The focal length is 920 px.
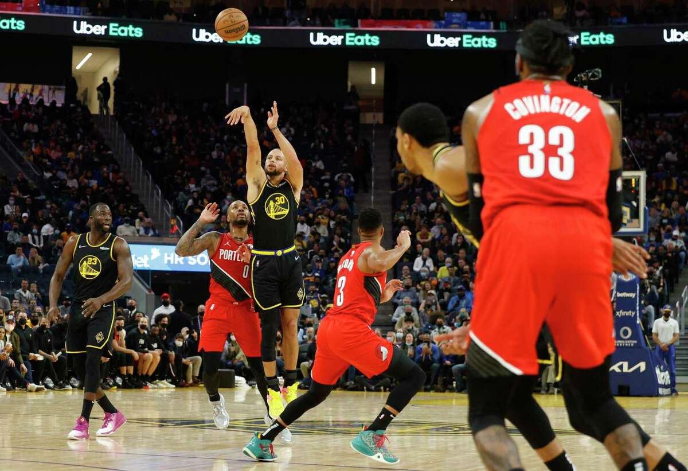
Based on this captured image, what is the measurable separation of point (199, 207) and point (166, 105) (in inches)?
307

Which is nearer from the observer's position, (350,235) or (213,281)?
(213,281)

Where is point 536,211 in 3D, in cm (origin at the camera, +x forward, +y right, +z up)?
(344, 72, 9)

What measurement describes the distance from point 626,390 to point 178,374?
915 centimetres

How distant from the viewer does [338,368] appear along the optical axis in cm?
687

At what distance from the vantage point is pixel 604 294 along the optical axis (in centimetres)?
346

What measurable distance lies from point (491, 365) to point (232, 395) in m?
13.2

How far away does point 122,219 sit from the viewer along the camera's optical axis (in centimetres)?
2575

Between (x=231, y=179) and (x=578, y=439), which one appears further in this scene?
(x=231, y=179)

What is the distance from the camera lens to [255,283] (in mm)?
8820

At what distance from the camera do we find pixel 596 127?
356cm

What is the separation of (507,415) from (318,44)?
27834 millimetres

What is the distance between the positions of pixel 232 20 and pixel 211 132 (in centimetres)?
1768

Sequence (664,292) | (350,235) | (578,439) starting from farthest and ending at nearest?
1. (350,235)
2. (664,292)
3. (578,439)

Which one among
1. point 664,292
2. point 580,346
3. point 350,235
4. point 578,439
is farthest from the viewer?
point 350,235

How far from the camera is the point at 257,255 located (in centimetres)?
886

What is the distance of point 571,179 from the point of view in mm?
3467

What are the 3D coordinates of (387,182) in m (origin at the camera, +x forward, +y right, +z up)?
(32.16, 1.51, 1.85)

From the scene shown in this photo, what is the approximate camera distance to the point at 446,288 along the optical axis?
22.2m

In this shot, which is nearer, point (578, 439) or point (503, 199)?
point (503, 199)

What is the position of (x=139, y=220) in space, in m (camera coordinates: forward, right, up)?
(25.33, -5.60, 0.41)

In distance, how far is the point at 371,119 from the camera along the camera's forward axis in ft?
117

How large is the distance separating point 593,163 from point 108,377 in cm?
1611
